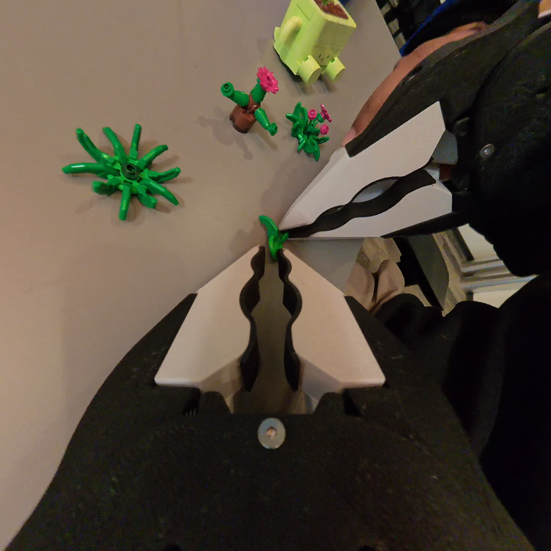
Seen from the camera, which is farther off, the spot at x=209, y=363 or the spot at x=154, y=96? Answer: The spot at x=154, y=96 lies farther out.
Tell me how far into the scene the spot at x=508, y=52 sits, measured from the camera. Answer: Around 0.088 metres.
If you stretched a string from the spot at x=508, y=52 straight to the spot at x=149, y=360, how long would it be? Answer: Approximately 0.168 metres.
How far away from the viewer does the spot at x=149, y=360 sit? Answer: 0.070 metres from the camera.
